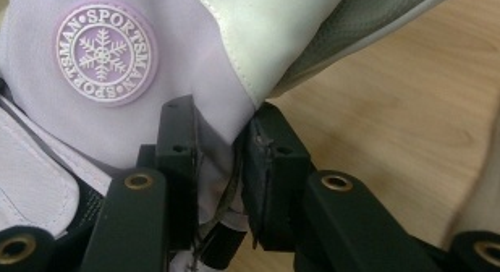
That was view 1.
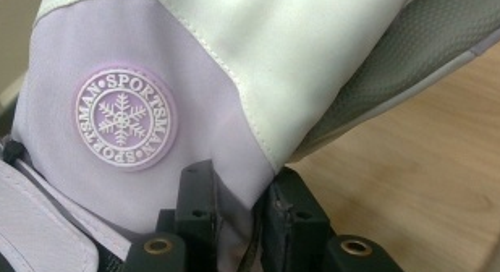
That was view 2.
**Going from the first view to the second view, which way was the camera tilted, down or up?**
Up.

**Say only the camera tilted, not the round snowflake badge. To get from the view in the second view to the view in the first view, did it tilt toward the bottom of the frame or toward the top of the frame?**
Toward the bottom of the frame.

